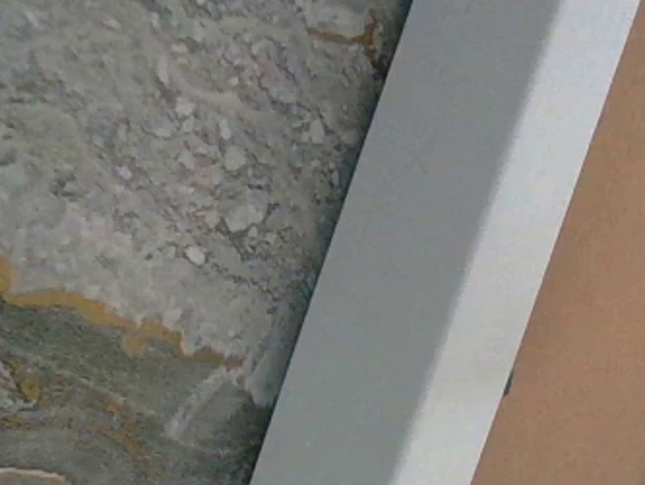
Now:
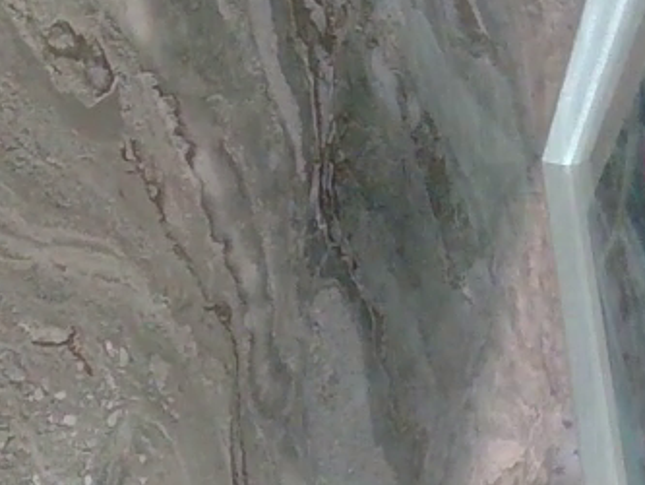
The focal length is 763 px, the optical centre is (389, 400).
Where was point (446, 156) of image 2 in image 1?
out of view
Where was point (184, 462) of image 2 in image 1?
hidden
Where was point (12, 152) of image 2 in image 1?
out of view
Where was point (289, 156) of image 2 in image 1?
out of view
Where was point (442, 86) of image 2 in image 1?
out of view
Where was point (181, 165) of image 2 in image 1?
out of view
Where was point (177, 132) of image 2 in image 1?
out of view
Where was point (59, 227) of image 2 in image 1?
out of view
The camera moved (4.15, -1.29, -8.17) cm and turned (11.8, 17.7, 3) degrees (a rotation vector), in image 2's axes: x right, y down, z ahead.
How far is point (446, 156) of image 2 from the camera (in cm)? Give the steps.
In image 1: out of view, so can't triangulate
Depth by eye ≈ 40.1 cm
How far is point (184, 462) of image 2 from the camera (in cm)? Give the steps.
In image 1: hidden, so can't triangulate
Depth by eye ≈ 24.3 cm
